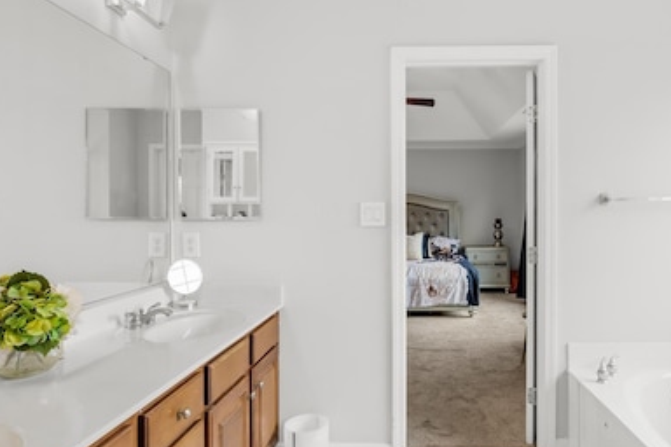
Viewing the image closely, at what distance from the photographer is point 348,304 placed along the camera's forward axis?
98.1 inches

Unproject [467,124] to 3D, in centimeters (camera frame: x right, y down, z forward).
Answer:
(189, -139, 684)

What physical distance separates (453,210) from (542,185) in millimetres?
5463

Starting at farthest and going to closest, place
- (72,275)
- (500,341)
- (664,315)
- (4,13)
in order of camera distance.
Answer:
(500,341) → (664,315) → (72,275) → (4,13)

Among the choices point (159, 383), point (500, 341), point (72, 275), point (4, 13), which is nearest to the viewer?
point (159, 383)

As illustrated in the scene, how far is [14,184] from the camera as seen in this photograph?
64.6 inches

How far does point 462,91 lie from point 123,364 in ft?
17.9

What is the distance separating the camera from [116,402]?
3.99 ft

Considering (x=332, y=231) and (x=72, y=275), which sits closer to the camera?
(x=72, y=275)

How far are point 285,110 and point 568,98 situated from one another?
1388 mm

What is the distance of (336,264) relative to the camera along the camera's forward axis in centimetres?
250

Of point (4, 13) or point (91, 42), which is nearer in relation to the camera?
point (4, 13)

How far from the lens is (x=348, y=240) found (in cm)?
249

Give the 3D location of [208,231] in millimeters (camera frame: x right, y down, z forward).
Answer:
(-603, 40, 2590)

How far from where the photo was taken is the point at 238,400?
6.41ft

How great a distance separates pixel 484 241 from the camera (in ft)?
25.5

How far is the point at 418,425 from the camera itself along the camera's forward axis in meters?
2.82

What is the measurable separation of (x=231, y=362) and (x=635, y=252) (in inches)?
75.1

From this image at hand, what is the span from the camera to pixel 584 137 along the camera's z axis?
2.28 m

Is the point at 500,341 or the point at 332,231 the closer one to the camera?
the point at 332,231

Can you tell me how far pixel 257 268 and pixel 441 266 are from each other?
371 centimetres

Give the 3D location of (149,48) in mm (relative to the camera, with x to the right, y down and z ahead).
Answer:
(-825, -801, 2439)

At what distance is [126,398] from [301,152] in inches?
59.3
